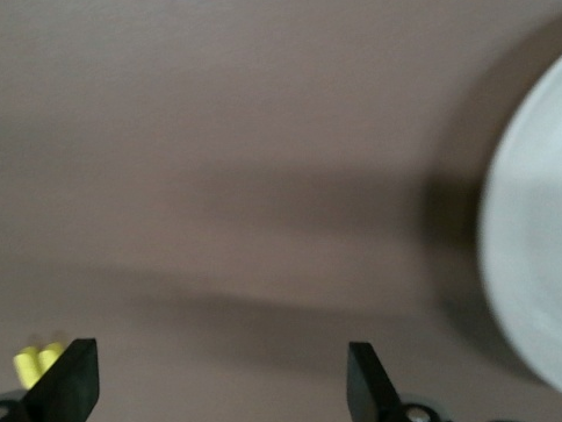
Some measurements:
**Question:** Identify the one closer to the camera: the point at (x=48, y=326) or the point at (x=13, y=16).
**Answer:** The point at (x=13, y=16)

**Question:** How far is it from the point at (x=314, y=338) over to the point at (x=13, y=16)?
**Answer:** 22.0 cm

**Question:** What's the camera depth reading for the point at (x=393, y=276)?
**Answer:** 23.3 cm

